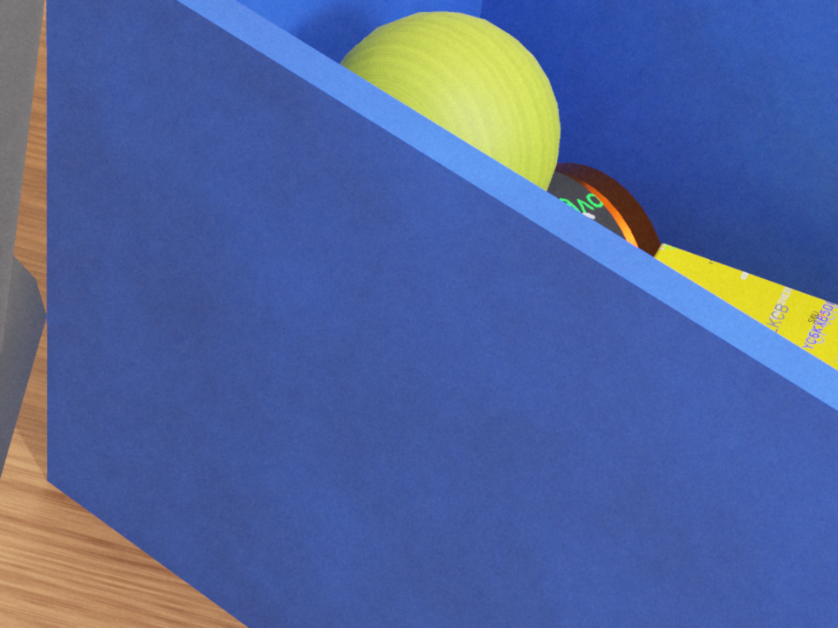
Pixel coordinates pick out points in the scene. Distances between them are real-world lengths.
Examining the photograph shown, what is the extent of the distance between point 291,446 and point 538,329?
124 millimetres

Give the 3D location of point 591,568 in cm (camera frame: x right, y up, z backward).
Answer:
(4.5, -6.6, -78.4)

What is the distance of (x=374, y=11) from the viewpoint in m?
0.937

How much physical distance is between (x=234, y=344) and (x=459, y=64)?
10.2cm

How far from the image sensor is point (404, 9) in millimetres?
952

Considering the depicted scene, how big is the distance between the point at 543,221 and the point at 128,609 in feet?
0.813

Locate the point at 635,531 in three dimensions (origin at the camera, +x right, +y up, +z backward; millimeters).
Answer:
(55, -55, -764)

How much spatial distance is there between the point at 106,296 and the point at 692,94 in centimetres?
20.2

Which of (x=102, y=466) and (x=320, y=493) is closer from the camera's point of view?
(x=320, y=493)

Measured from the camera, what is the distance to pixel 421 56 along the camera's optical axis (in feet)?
2.816

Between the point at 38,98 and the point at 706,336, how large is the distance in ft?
1.413

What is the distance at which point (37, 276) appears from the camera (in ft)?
3.328

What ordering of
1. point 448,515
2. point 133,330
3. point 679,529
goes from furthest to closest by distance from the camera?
point 133,330 → point 448,515 → point 679,529

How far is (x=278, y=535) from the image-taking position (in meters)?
0.876

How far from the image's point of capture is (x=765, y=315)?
3.008 feet

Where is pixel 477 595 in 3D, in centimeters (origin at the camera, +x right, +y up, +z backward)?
(1.6, -7.7, -82.4)

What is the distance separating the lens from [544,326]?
746 mm

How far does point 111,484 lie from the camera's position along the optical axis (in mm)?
924

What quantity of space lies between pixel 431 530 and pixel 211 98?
5.26 inches

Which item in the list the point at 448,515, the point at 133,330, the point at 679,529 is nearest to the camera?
the point at 679,529

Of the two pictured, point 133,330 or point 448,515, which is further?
point 133,330

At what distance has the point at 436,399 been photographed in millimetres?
791
